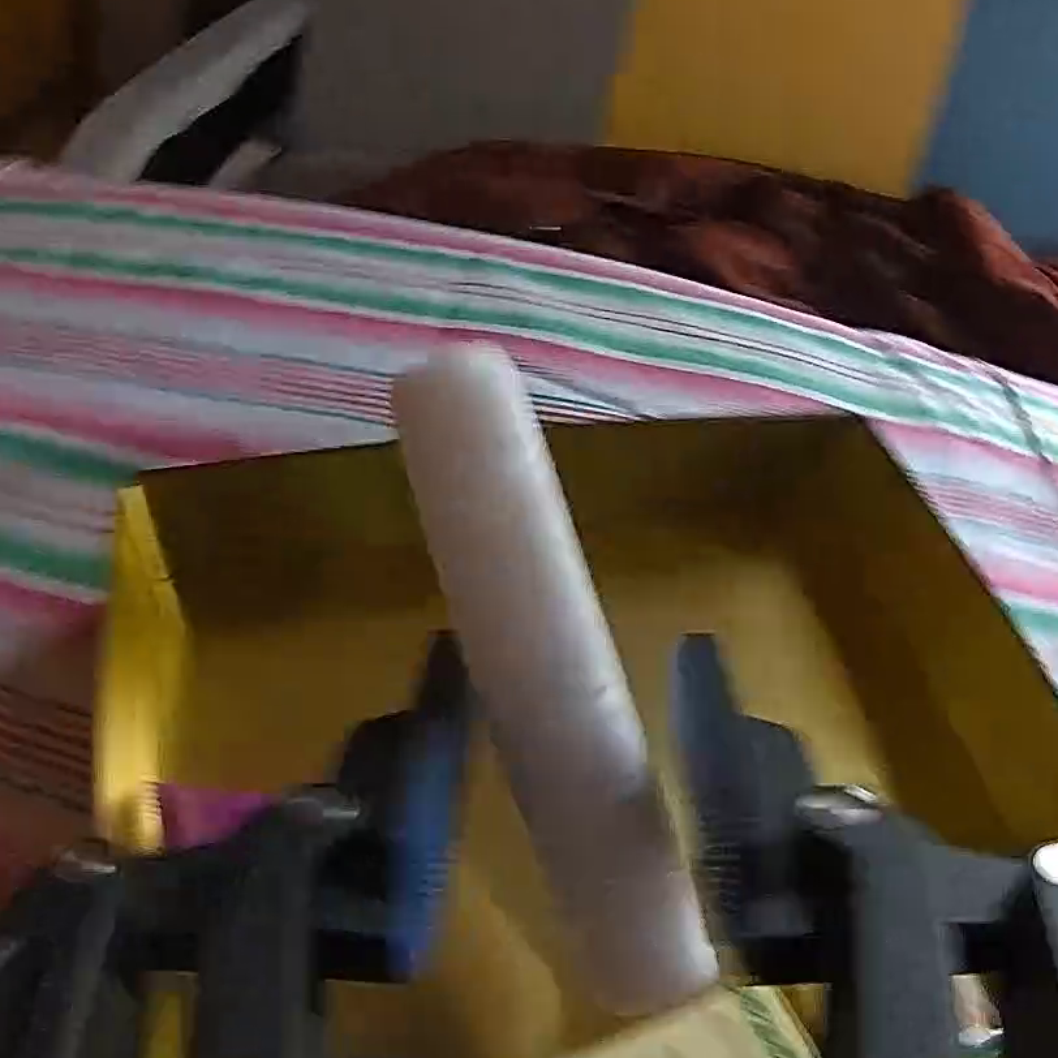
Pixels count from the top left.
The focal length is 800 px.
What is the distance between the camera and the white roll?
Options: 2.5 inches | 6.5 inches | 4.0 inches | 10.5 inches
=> 4.0 inches
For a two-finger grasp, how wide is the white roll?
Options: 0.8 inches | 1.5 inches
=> 0.8 inches
